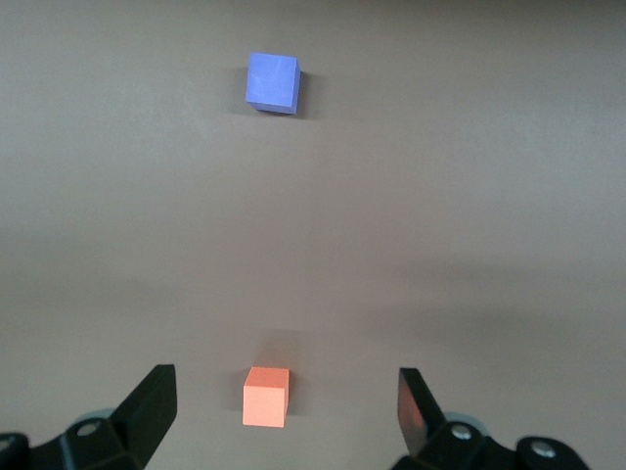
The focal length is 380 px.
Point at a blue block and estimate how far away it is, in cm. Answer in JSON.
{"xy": [272, 88], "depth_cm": 47.7}
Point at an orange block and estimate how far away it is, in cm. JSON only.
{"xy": [266, 387], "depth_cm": 54.7}
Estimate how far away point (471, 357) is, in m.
0.582
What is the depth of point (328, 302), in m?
0.577
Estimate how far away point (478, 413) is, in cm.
59.6
